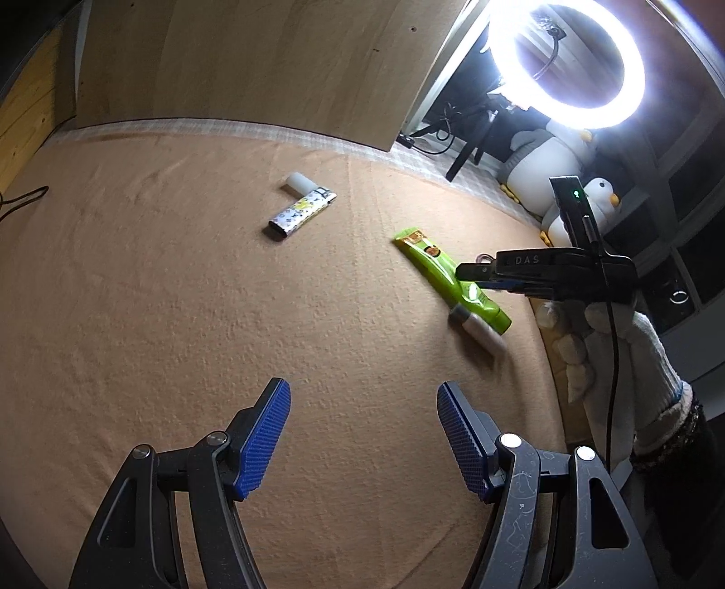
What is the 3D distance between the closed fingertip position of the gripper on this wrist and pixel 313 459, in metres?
0.102

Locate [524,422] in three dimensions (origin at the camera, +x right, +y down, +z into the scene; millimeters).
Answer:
(197, 139, 276)

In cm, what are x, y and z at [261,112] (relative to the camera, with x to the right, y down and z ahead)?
(-16.1, -31.3, 34.5)

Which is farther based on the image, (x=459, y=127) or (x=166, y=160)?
(x=459, y=127)

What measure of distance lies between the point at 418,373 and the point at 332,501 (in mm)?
139

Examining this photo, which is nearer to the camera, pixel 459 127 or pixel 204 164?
pixel 204 164

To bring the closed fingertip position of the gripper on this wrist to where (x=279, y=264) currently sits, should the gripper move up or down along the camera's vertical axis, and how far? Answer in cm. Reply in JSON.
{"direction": "up", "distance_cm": 7.6}

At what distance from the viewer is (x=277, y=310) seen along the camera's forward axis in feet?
0.755

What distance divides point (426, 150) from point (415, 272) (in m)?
0.358

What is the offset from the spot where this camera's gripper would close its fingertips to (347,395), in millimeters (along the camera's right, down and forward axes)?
(-11, 37, 88)

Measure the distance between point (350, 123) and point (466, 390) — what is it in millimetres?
427

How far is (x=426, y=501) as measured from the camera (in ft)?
0.643

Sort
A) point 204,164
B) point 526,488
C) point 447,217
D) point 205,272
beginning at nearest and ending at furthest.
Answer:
point 526,488
point 205,272
point 204,164
point 447,217

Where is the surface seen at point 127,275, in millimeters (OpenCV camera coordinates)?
(-210, -29, 183)

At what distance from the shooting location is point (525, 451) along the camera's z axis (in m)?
0.064

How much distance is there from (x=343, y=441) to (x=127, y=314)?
8.16 inches

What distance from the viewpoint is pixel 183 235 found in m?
0.224

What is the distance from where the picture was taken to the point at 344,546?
15.6 centimetres

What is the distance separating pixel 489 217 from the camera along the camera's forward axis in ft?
1.532

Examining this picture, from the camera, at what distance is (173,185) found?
9.55 inches

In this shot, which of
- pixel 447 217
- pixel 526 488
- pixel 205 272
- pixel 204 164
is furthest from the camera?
pixel 447 217

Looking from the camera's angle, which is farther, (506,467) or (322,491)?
(322,491)

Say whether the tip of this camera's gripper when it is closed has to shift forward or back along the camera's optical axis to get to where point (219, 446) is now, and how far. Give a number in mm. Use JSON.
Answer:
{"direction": "back", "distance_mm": 62}

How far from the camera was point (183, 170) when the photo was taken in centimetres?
25.7

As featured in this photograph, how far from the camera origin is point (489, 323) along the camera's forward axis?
30.4 cm

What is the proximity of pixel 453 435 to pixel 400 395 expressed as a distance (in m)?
0.148

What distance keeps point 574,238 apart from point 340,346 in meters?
0.230
